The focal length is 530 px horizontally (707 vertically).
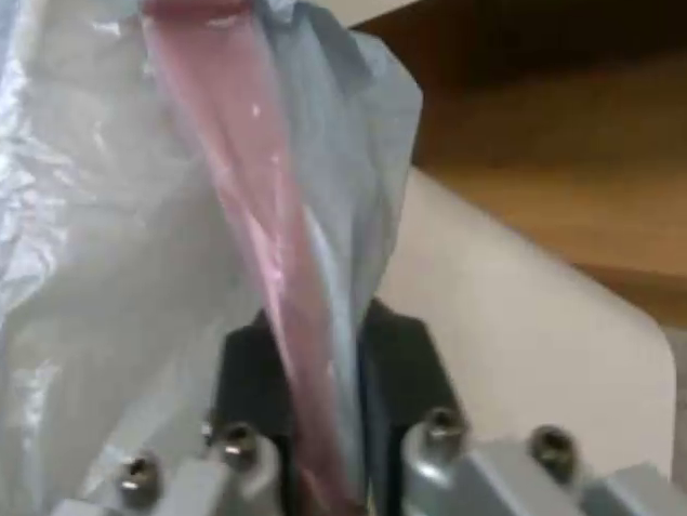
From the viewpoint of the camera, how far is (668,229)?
1.453ft

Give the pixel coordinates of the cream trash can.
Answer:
(539,332)

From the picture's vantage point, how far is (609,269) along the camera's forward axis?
0.458 meters

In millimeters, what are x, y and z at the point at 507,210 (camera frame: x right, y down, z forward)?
(164, -36, 553)

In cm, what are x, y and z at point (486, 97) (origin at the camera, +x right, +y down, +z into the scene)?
(17.4, -14.8, 67.3)

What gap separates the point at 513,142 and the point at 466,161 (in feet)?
0.173

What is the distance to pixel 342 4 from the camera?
17.50 inches

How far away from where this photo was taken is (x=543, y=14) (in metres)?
0.695

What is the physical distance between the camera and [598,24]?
624 mm

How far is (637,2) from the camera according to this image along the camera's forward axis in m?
0.606

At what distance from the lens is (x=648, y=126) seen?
509 mm

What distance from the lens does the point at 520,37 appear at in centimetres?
69.6
